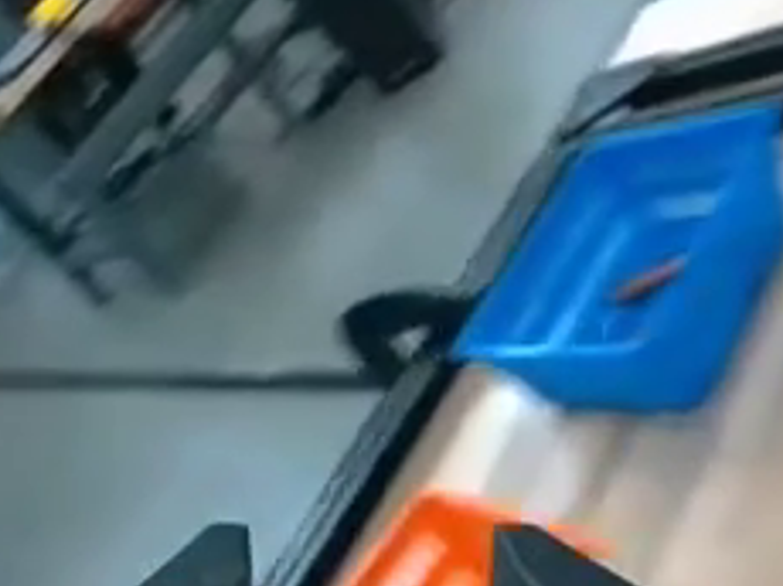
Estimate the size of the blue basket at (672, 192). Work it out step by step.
Actual size ≈ 15.7 cm
Edge pixels: (567, 404), (715, 116)
Size in the image = √((715 - 567)² + (404 - 116)²) = 324 px
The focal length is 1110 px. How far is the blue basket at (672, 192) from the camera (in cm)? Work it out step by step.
Depth = focal length × actual size / size in the image = 1110 × 15.7 / 324 = 53.8 cm
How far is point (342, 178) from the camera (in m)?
3.561
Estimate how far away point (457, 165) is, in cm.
303.7
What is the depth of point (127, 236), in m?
3.800
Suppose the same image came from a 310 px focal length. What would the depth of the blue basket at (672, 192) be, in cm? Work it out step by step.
Depth = focal length × actual size / size in the image = 310 × 15.7 / 324 = 15.0 cm
